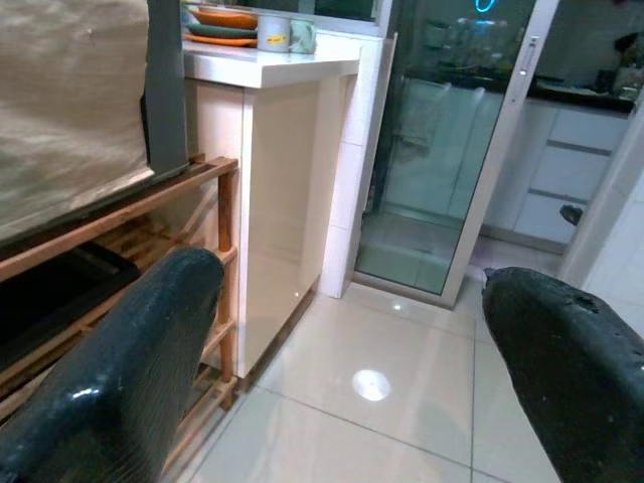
i need the depth for the spot at <217, 210>
No need to be exact. Spell it out.
seventy-six centimetres
i need the depth for the orange dish at <221, 17>
No need to be exact. Spell it out.
ninety-four centimetres
i need the depth for the spot at <428, 108>
No need to be exact. Spell it out.
one hundred twenty-two centimetres
i need the depth for the spot at <230, 143>
No need to be exact. Spell it out.
seventy-two centimetres
i need the depth for the spot at <375, 459>
No need to be exact. Spell it out.
ninety-two centimetres
i need the depth for the spot at <396, 39>
No need to be exact. Spell it out.
one hundred fifteen centimetres
Compute the depth of the spot at <340, 457> in camera coordinates. No need to be exact. Spell it out.
ninety-one centimetres
